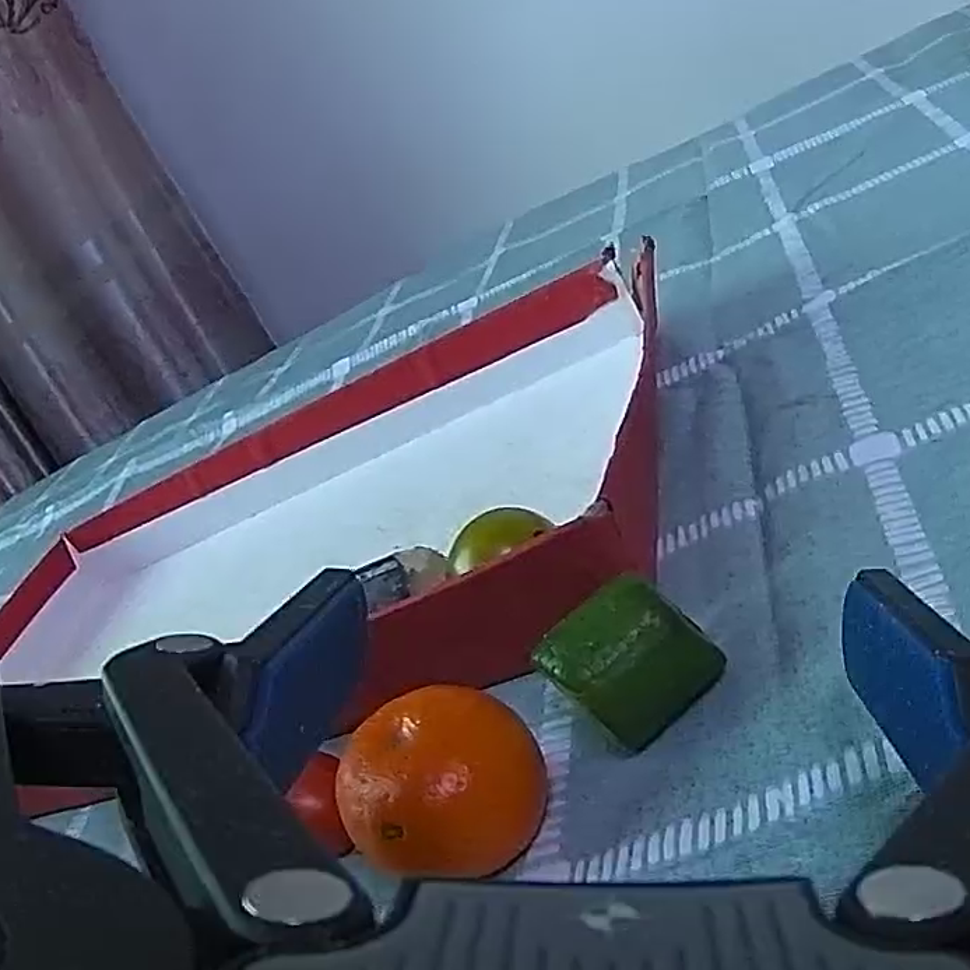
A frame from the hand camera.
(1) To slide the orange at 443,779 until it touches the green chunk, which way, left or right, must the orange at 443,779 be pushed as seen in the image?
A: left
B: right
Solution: B
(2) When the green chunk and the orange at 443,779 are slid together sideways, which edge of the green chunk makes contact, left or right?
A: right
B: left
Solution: B
